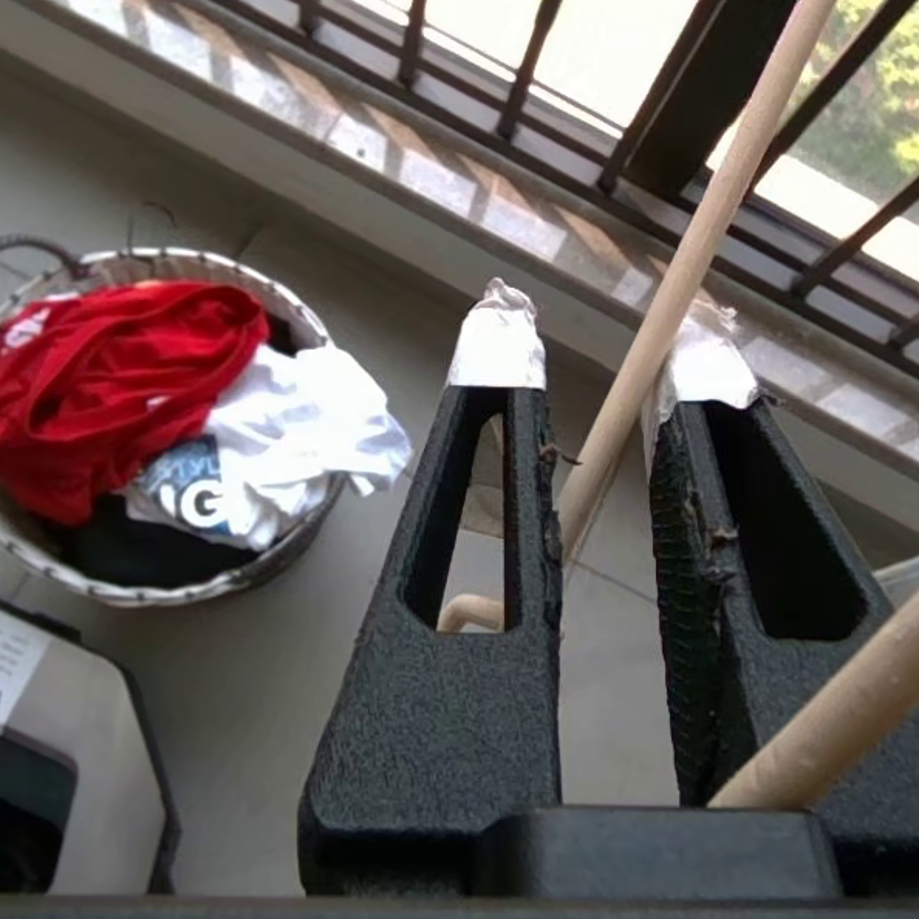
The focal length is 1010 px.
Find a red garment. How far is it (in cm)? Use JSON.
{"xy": [95, 390], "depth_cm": 90.1}
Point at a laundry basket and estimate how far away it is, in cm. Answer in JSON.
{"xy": [150, 263], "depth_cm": 104.0}
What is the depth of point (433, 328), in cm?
142.3
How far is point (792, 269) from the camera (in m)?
1.170
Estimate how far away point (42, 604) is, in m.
1.219
